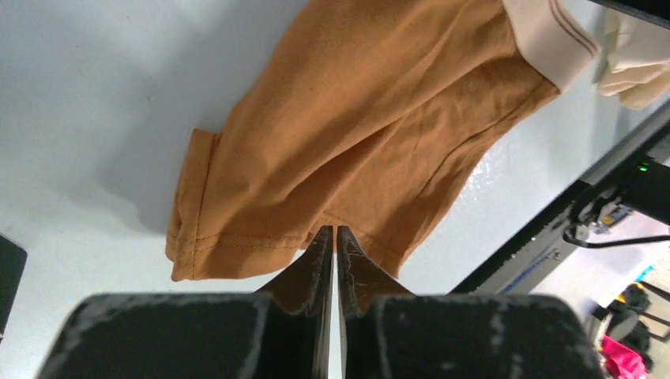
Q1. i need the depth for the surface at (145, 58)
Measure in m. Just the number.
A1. 0.127

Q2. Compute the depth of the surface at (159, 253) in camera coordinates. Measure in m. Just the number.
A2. 0.168

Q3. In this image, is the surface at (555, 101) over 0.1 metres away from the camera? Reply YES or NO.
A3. YES.

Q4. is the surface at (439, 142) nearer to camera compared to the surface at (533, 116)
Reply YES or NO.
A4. YES.

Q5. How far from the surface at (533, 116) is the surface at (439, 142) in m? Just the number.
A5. 0.110

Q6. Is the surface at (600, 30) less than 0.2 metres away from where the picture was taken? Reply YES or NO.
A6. NO.

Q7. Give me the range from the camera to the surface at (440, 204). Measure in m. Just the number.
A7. 0.240

